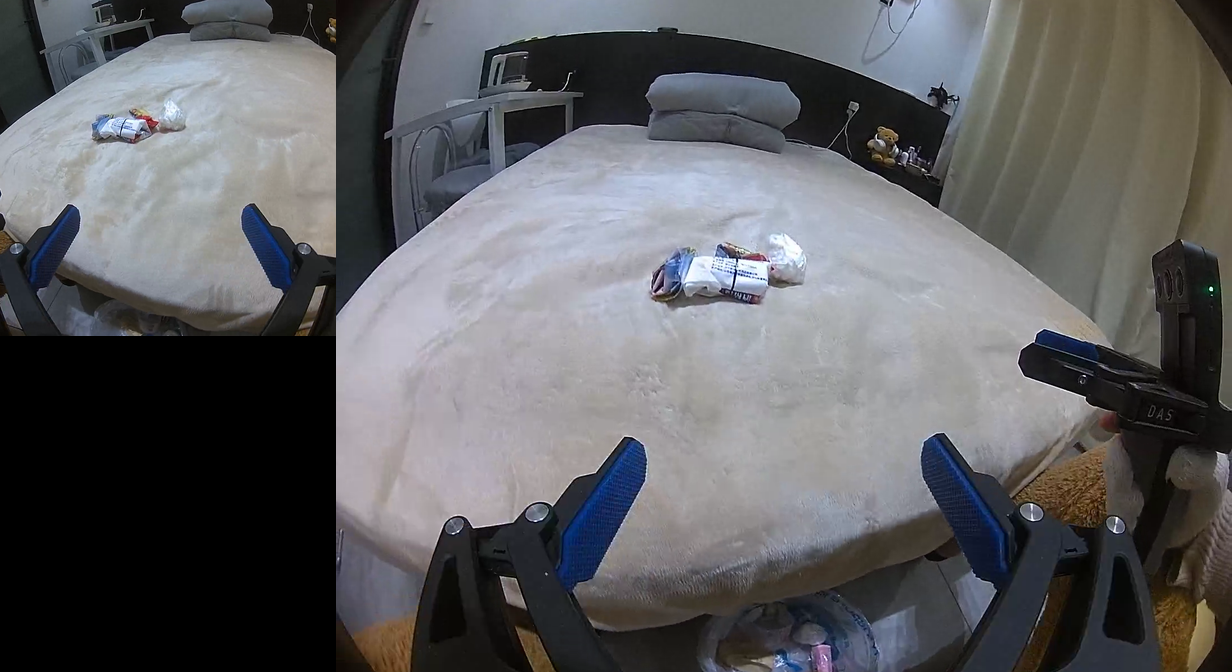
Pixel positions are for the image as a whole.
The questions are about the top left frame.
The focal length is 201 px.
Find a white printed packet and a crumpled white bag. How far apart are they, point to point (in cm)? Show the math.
White printed packet: at (122, 128), depth ≈ 34.5 cm
Crumpled white bag: at (172, 120), depth ≈ 34.9 cm
Difference across the image ≈ 8.8 cm
Depth difference = 34.9 - 34.5 = 0.4 cm
Total distance = √(difference across the image² + depth difference²) = √(8.8² + 0.4²) = 8.8 cm
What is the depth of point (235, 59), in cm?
70.8
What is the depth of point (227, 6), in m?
1.107
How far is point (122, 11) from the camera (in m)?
1.754
